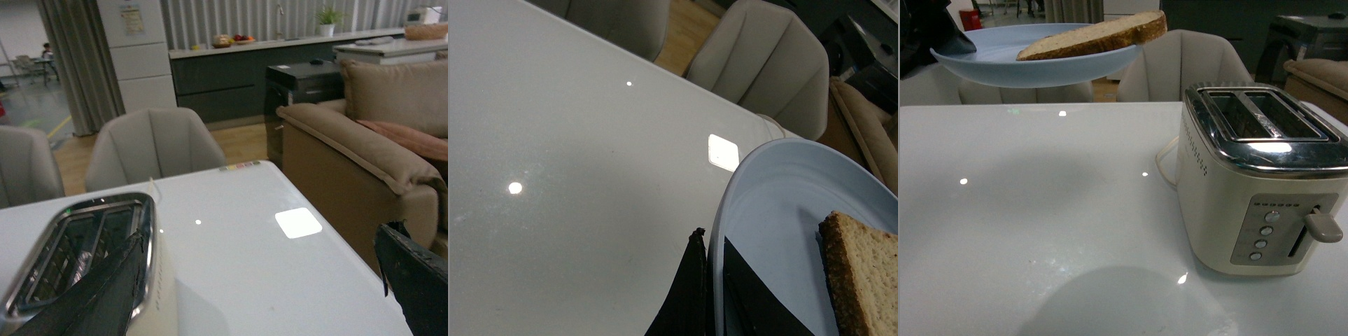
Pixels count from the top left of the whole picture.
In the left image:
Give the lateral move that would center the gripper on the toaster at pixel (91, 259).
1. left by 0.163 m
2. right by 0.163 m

1. left by 0.163 m

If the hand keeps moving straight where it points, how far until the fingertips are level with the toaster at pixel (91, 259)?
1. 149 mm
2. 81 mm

1. 149 mm

